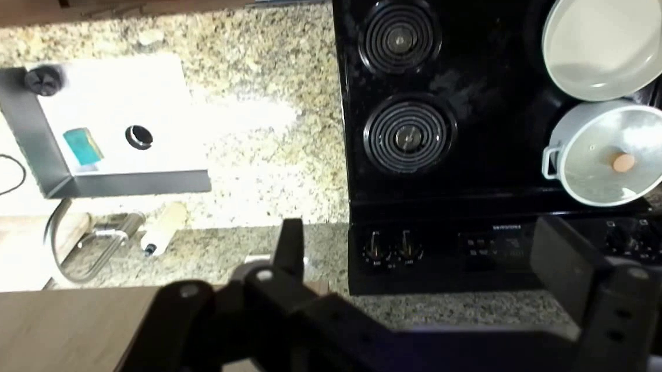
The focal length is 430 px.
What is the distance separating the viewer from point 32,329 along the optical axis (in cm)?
60.4

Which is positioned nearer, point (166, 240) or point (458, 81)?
point (458, 81)

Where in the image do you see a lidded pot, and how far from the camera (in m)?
(618,153), 0.950 m

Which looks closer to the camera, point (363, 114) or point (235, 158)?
point (363, 114)

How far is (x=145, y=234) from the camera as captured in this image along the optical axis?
1.17 m

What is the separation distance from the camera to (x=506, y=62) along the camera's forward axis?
3.207 feet

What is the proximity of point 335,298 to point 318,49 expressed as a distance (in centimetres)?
98.5

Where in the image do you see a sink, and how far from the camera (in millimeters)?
(141, 181), 1315 millimeters

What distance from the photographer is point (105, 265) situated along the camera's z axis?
3.791 ft

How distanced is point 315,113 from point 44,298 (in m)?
0.69

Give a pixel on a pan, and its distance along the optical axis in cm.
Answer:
(611, 37), 92.9 cm

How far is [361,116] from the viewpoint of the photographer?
1048 mm

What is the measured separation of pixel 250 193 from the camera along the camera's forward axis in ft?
4.06

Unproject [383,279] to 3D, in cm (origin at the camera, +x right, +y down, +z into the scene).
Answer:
(12.0, 21.2, 96.3)

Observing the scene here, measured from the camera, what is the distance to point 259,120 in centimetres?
112.0

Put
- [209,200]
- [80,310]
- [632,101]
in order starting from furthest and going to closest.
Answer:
[209,200] → [632,101] → [80,310]

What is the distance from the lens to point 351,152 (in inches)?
43.35

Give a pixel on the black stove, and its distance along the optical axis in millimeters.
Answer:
[489, 72], 988 millimeters

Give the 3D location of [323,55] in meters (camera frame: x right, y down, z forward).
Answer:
(-0.018, -0.312, 1.023)

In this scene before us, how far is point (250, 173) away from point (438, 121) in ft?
1.74

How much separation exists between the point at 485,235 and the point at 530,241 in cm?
9.9
